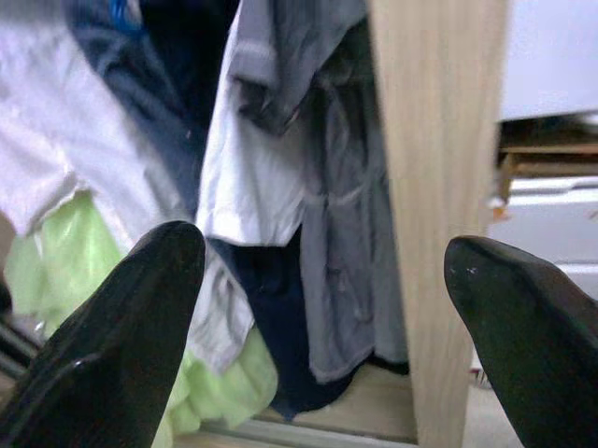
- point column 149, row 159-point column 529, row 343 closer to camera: point column 529, row 343
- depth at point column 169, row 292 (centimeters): 7.7
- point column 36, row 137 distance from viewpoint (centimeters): 39.7
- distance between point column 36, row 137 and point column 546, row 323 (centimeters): 48.0
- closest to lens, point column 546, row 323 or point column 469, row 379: point column 546, row 323
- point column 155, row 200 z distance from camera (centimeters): 41.1
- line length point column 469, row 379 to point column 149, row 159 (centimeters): 36.9
